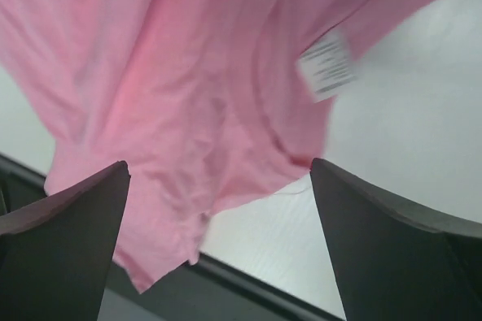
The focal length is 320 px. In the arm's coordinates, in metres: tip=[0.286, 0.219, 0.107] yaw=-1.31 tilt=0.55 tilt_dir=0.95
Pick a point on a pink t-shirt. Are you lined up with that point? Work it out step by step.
Pink t-shirt: at (151, 45)
Going straight down, the gripper lands at: (266, 101)
Gap right in the picture ≈ -0.089 m
Gap up in the picture ≈ 0.033 m
Picture right, in the arm's axes = (cos(yaw), sin(yaw)) = (cos(-1.31), sin(-1.31)) = (0.258, -0.966)
Picture up, in the arm's axes = (-sin(yaw), cos(yaw)) = (0.966, 0.258)
Move = gap right * picture right + gap up * picture up = -0.089 * (0.258, -0.966) + 0.033 * (0.966, 0.258) = (0.009, 0.094) m
Target = tip + move = (0.286, 0.219) + (0.009, 0.094) = (0.295, 0.313) m
Distance to move = sqrt(0.009^2 + 0.094^2) = 0.094 m
Lined up (within 0.02 m)? 0.094 >= 0.02, so no
